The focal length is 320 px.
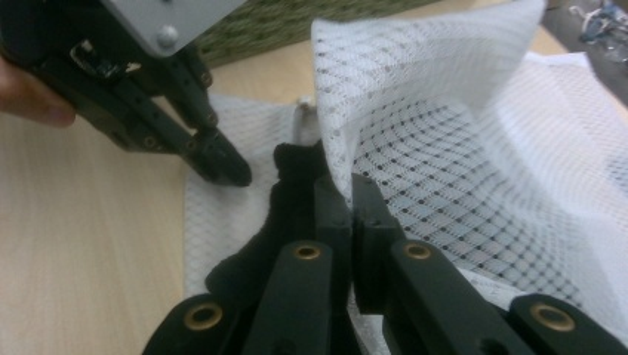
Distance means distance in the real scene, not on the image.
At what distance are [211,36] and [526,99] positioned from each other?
293 millimetres

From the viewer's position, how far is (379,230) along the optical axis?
7.8 centimetres

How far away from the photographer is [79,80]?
13.6cm

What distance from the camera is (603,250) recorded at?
9.74 inches

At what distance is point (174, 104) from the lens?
175 mm

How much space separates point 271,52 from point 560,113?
0.284m

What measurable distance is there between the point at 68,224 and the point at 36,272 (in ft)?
0.095

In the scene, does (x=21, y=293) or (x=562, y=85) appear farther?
(x=562, y=85)

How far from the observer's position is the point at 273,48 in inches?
10.80

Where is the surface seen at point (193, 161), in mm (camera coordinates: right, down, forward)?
(-69, -9, 185)

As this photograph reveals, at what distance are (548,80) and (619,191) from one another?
125mm

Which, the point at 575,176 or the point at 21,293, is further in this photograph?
the point at 575,176

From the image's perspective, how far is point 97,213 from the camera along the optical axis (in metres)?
0.193

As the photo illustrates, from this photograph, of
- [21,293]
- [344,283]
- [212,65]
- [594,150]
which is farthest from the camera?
[594,150]

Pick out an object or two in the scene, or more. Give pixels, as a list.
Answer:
- garment (292, 193)

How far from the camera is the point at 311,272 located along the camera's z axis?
6.3cm

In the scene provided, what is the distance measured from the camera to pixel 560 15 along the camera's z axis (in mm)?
1642

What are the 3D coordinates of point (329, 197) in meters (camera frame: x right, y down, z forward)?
(0.005, 0.006, 0.093)
